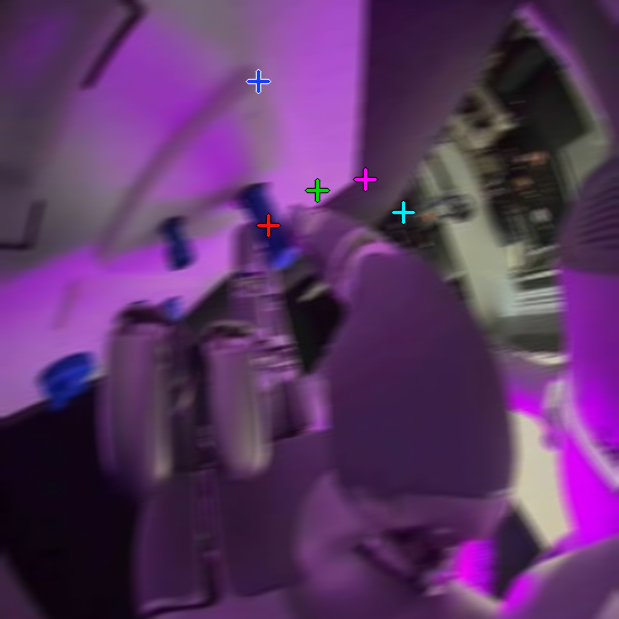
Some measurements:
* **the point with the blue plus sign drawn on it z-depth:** 6.5 cm
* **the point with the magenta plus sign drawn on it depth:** 22.7 cm
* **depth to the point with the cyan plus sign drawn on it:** 53.3 cm
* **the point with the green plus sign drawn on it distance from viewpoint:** 18.3 cm
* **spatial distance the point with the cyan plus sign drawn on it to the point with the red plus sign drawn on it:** 53.4 cm
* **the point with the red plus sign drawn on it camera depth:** 11.6 cm
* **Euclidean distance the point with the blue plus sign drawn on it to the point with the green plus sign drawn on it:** 12.2 cm
